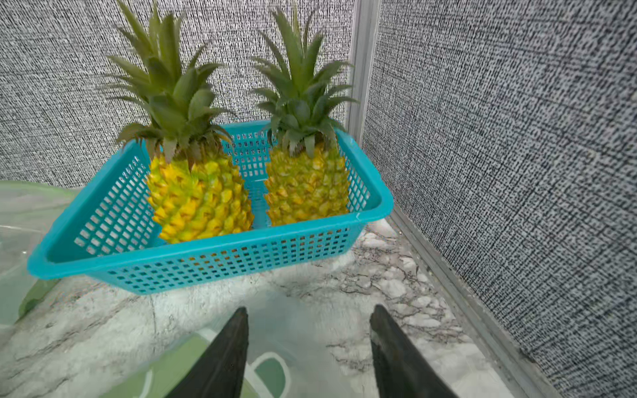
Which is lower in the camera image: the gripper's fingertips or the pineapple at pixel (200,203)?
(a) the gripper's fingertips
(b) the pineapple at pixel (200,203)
(a) the gripper's fingertips
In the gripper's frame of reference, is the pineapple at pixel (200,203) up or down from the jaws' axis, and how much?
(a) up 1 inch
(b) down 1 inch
(b) down 1 inch
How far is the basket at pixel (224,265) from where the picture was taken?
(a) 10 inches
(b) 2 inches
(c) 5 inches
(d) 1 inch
(a) 10 inches
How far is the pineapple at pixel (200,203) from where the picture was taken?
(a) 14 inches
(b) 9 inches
(b) 9 inches
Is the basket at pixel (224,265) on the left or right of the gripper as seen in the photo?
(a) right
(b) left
(b) left
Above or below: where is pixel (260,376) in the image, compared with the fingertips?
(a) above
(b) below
(b) below
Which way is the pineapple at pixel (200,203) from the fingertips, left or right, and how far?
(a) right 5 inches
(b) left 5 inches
(b) left 5 inches
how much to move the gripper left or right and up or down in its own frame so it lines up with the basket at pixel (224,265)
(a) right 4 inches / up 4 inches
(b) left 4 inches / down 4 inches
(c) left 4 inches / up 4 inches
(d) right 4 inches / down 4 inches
(b) left 4 inches / down 4 inches
